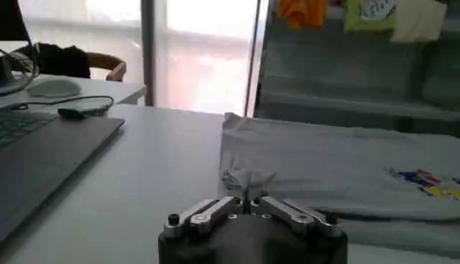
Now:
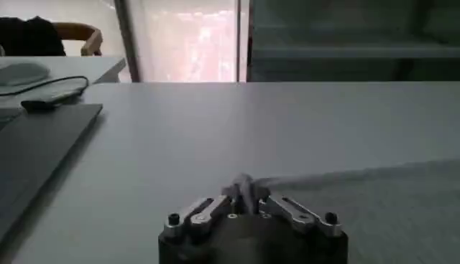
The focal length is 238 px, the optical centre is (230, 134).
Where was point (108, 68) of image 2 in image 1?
[132, 93]
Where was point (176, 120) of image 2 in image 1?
[187, 140]
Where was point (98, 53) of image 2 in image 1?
[121, 81]
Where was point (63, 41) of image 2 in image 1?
[91, 69]
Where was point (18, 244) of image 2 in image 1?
[45, 216]
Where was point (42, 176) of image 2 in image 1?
[70, 167]
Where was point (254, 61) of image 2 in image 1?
[261, 102]
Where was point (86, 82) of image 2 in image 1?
[111, 101]
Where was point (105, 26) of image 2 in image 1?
[130, 60]
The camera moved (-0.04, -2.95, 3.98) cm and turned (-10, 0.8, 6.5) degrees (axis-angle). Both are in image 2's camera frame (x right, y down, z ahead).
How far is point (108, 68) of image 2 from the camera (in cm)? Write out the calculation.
Match in image 1: (132, 93)
Lens distortion: small
Without the rotation = (132, 93) rotated by (10, -0.8, -6.5) degrees = (117, 61)
Disparity in x = 117 - 108 = 9 px, too small to triangulate
Depth ≈ 54.5 cm
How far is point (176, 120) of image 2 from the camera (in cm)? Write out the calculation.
Match in image 1: (187, 140)
Lens distortion: small
Without the rotation = (187, 140) rotated by (10, -0.8, -6.5) degrees = (182, 103)
Disparity in y = 103 - 120 = -17 px
Pixels from centre = 103 - 134 = -31 px
Depth = (focal length * move down - pixels from centre * move ahead) / disparity = (238 * (-2.95) - (-31) * 3.98) / (-17) = (-702.1 - (-123.38)) / (-17) = -578.72 / (-17) = 34.0 cm
